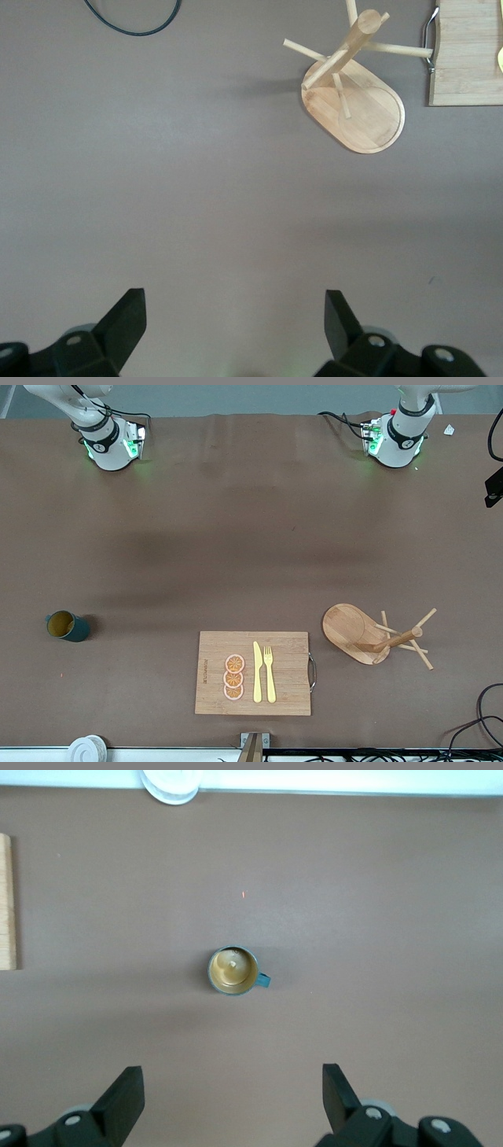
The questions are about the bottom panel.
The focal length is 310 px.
<question>How far is the cup at <234, 970> in front of your fingers, counting only the direction they point?</question>
<answer>About 41.6cm</answer>
